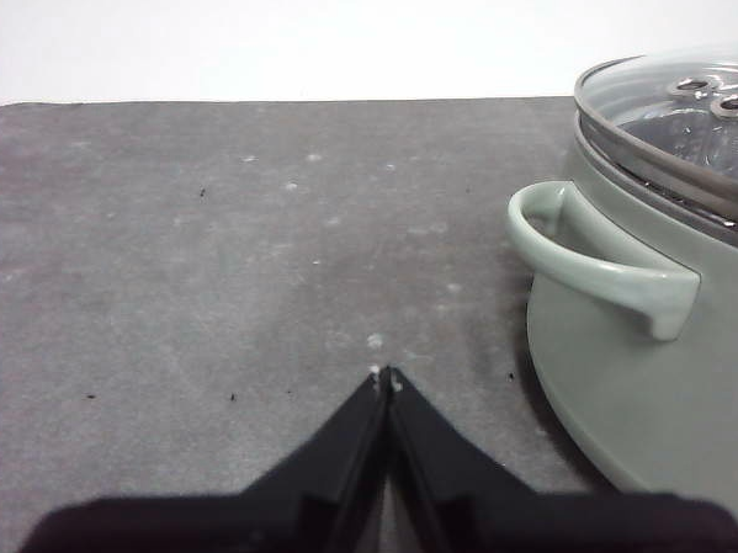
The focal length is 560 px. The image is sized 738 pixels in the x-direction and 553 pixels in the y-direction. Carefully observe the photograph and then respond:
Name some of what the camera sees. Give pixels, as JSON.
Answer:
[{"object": "glass dome", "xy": [673, 107]}]

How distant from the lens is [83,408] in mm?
288

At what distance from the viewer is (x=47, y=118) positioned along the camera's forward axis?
0.69 metres

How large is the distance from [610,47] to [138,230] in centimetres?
63.6

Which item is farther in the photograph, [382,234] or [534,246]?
[382,234]

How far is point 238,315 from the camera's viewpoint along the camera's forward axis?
351 millimetres

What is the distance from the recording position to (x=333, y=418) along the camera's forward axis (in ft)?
0.34

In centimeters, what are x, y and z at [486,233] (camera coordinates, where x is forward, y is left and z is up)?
(43.7, -9.2, 3.4)

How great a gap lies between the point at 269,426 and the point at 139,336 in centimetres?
11.1

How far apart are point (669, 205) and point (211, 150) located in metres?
0.51

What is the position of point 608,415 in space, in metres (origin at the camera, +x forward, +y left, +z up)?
(0.211, -0.091, -0.053)

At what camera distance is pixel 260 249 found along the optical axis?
420 millimetres

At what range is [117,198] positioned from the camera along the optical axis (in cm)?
49.5

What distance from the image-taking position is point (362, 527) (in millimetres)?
94

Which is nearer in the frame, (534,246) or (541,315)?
(534,246)

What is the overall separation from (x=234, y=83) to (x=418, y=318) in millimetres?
518

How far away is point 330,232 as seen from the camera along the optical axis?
44.2 centimetres

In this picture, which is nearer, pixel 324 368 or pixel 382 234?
pixel 324 368
